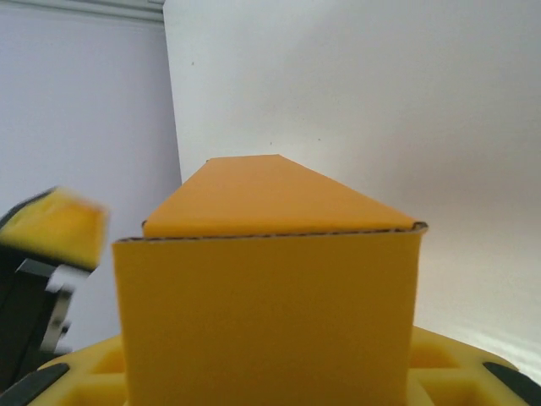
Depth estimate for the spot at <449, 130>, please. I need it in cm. 16.8 centimetres.
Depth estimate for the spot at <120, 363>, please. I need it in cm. 6.6 centimetres.
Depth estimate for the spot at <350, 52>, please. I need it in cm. 22.3 centimetres.
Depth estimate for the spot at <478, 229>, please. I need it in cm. 16.1 centimetres.
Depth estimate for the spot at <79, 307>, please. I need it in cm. 65.9 centimetres.
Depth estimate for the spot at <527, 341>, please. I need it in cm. 14.7 centimetres.
